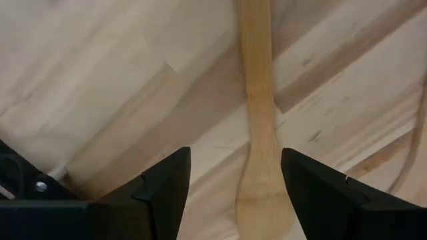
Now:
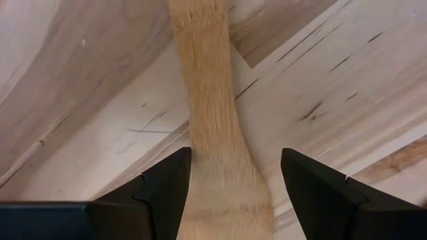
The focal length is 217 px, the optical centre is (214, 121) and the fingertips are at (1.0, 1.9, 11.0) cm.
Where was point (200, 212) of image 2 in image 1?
[249, 198]
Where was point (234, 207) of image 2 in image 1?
[272, 194]
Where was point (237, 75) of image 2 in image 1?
[275, 118]
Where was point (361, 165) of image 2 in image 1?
[346, 167]
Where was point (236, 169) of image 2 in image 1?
[275, 169]
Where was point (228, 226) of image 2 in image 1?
[267, 208]
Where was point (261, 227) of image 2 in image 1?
[287, 208]
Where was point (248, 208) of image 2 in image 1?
[280, 195]
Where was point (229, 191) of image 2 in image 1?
[270, 183]
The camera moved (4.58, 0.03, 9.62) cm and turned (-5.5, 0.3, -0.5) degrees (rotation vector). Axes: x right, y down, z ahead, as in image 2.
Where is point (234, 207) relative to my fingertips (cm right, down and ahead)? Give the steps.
Same point in image 1: (272, 194)
Lens distortion: small
With the camera's turn undone = (272, 194) rotated by (5.5, -0.3, 0.5) degrees = (269, 172)
Parallax in x = 269 - 234 = 35 px
Pixels from centre = 269 - 214 = 55 px
Depth = (focal length · move right - pixels from centre · move ahead) / parallax = (217 · 4.58 - 55 · 9.62) / 35 = (993.86 - 529.1) / 35 = 464.76 / 35 = 13.3 cm
Right of the camera = (x - centre x) · depth / focal length = (234 - 214) · 13.3 / 217 = 1.2 cm
Down from the camera = (y - centre y) · depth / focal length = (207 - 121) · 13.3 / 217 = 5.3 cm
From the fingertips = (right, down, depth) - fingertips = (1.2, 5.3, 13.3) - (1.0, 1.9, 11.0) = (0.2, 3.4, 2.3) cm
Would closing now pinch that exact spot? no
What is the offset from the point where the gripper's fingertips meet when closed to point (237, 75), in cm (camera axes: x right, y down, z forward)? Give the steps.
Same point in image 1: (275, 118)
Lens distortion: small
With the camera's turn undone = (275, 118) rotated by (5.5, -0.3, 0.5) degrees = (274, 98)
Parallax in x = 274 - 237 = 37 px
Pixels from centre = 274 - 214 = 60 px
Depth = (focal length · move right - pixels from centre · move ahead) / parallax = (217 · 4.58 - 60 · 9.62) / 37 = (993.86 - 577.2) / 37 = 416.66 / 37 = 11.3 cm
Right of the camera = (x - centre x) · depth / focal length = (237 - 214) · 11.3 / 217 = 1.2 cm
Down from the camera = (y - centre y) · depth / focal length = (75 - 121) · 11.3 / 217 = -2.4 cm
From the fingertips = (right, down, depth) - fingertips = (1.2, -2.4, 11.3) - (1.0, 1.9, 11.0) = (0.2, -4.3, 0.3) cm
Would closing now pinch that exact spot? no
